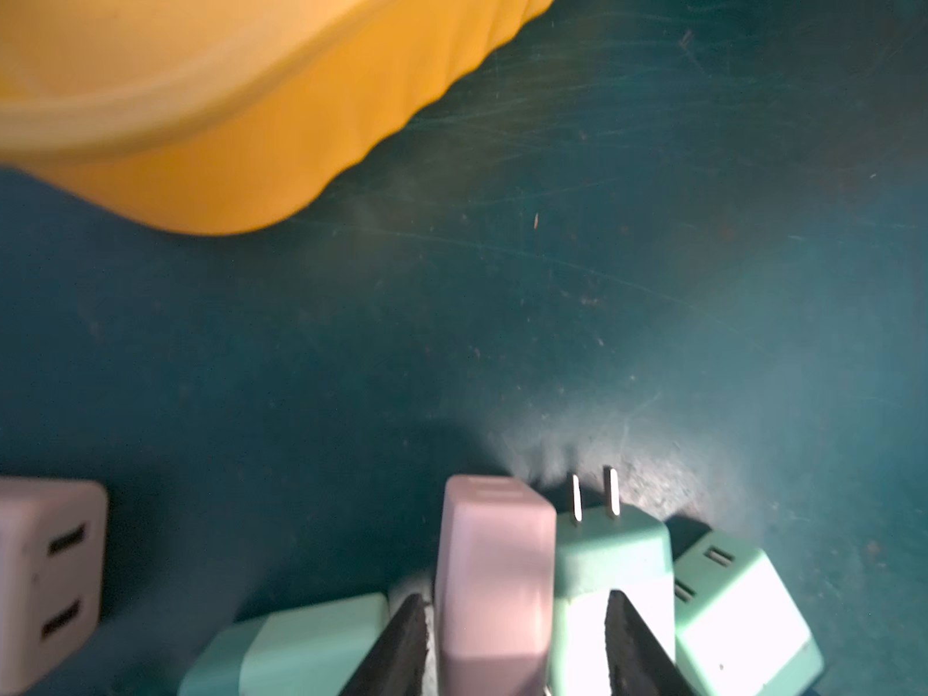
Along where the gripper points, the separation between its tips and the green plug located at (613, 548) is 1.2 centimeters.
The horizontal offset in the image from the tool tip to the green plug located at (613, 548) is 2.6 centimeters right.
